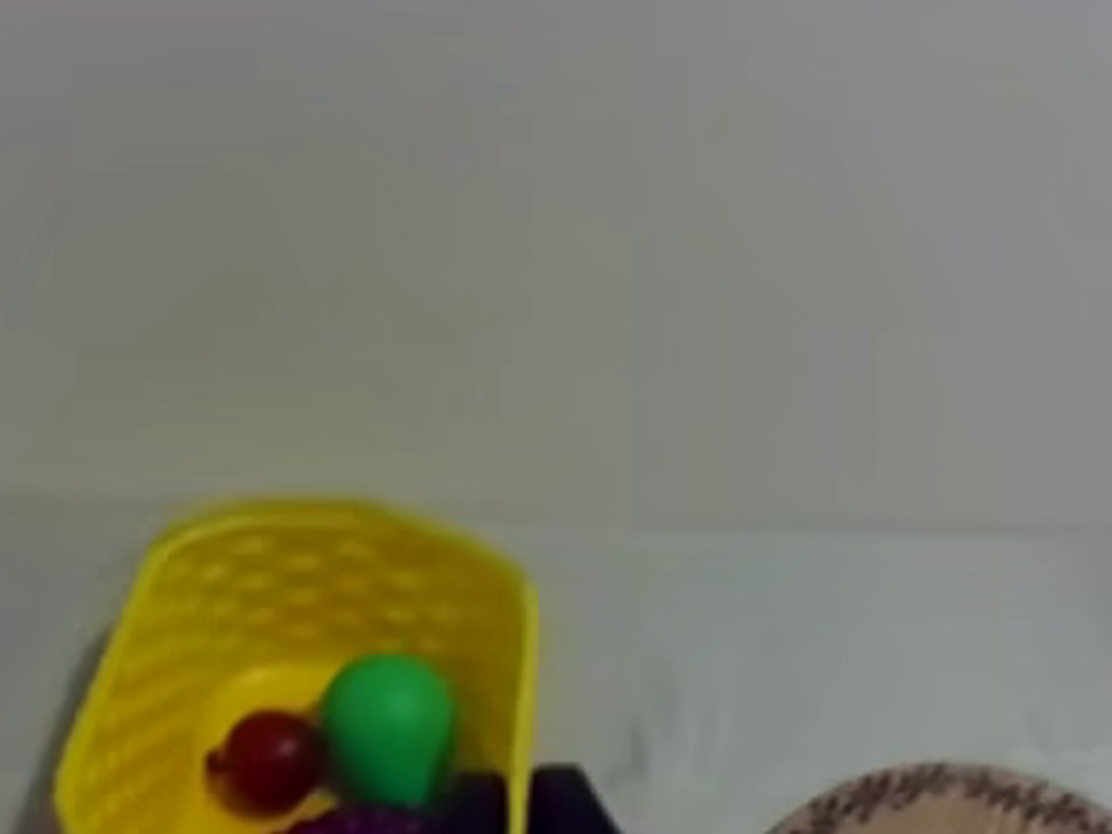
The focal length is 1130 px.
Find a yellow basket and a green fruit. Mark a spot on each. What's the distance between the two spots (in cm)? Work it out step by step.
Yellow basket: pixel (293, 586), depth ≈ 59.0 cm
Green fruit: pixel (386, 702), depth ≈ 54.5 cm
Gap in the image plane ≈ 7.6 cm
Depth gap = 59.0 − 54.5 = 4.5 cm
Straight-line distance = √(gap in the image plane² + depth gap²) = √(7.6² + 4.5²) = 8.8 cm
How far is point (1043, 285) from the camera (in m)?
0.671
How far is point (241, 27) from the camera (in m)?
0.547
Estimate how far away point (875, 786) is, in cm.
60.9
